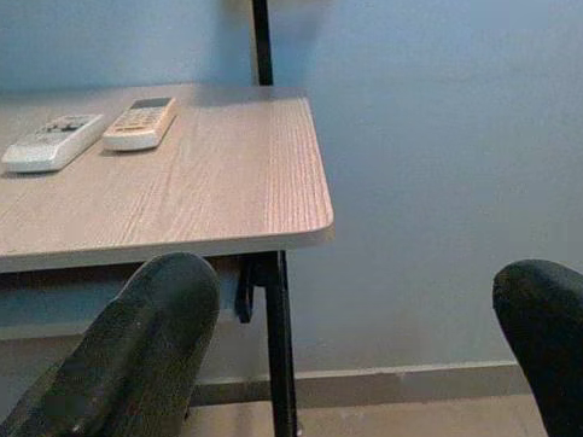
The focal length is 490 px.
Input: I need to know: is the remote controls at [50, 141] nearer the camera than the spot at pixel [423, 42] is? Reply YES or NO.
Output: YES
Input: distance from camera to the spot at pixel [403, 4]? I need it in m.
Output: 0.666 m, roughly.
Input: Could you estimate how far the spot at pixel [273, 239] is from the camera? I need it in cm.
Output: The camera is 31.8 cm from the spot at pixel [273, 239].
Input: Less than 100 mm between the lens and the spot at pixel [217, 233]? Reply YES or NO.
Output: NO
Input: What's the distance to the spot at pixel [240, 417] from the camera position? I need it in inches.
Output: About 39.6 in from the camera.
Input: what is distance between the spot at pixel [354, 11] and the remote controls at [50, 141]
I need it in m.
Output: 0.425 m
